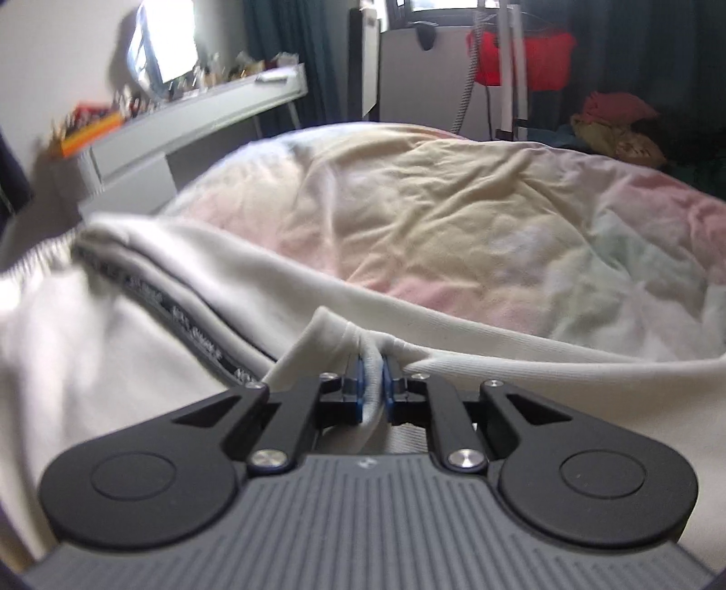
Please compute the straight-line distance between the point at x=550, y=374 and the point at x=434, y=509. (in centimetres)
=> about 9.4 cm
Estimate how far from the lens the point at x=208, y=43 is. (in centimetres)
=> about 126.8 cm
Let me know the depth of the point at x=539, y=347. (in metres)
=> about 0.138 m
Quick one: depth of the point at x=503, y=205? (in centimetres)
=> about 26.1 cm
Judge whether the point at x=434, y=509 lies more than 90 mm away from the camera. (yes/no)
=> no
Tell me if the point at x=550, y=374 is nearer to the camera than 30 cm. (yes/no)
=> yes
